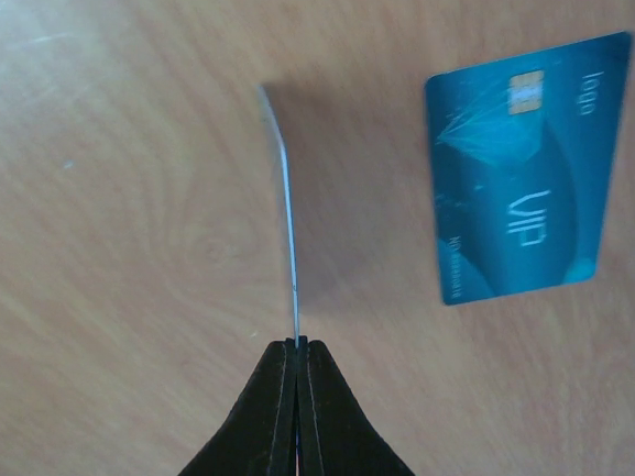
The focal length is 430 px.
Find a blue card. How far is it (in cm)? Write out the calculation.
Location: (527, 168)
Opposite edges: (433, 177), (612, 162)
Apparent size = √((612 − 433)² + (177 − 162)²) = 180 px
Real size ≈ 5.4 cm
Depth = focal length × real size ÷ apparent size = 430 × 5.4 ÷ 180 = 12.9 cm
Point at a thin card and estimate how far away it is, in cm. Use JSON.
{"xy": [289, 217], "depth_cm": 13.4}
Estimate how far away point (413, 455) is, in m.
0.21
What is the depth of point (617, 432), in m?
0.20
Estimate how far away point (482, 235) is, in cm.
14.1
